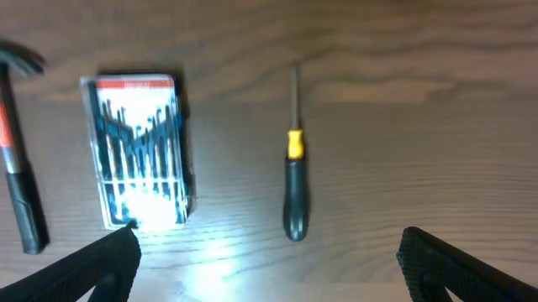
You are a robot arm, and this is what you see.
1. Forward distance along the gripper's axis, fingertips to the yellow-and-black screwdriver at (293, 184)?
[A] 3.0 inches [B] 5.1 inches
B
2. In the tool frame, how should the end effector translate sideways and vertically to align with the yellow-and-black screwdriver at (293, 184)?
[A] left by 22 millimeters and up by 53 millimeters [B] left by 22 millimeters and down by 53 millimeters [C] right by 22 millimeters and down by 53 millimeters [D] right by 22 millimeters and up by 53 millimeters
C
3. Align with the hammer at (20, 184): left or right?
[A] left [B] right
A
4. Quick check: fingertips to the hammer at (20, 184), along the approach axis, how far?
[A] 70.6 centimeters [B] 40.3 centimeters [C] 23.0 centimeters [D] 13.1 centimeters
D
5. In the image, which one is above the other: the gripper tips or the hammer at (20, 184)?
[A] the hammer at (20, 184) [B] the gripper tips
A
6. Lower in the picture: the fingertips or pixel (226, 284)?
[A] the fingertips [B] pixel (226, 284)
B
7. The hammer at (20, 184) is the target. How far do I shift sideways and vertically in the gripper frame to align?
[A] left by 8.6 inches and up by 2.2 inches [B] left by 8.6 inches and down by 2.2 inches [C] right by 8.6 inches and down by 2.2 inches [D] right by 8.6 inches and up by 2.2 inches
B
